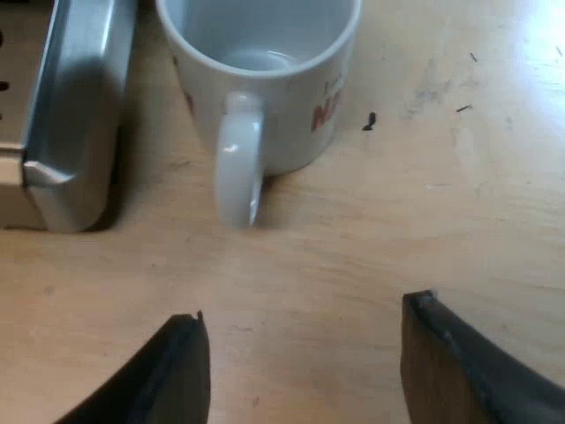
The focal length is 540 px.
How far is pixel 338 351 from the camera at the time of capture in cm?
26.5

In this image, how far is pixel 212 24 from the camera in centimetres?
26.9

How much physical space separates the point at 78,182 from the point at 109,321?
71mm

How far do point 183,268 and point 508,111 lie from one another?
0.675ft

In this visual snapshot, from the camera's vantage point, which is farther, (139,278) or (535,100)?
(535,100)

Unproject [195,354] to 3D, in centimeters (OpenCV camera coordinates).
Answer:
(-1.9, 2.7, 11.0)

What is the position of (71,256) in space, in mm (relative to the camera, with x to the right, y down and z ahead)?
(-110, 18, 273)

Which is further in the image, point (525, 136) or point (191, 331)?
point (525, 136)

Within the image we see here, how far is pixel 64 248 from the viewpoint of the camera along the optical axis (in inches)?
10.80

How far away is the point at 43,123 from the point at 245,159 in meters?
0.10

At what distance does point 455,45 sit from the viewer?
1.080 ft

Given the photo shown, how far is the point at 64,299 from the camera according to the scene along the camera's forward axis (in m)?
0.27

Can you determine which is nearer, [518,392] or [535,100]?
[518,392]

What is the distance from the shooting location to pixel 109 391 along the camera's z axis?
0.09 m

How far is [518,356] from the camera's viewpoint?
0.884 ft

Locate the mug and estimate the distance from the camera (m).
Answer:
[265,79], 0.207 m

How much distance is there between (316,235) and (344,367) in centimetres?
6.9

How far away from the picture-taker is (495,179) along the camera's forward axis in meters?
0.30
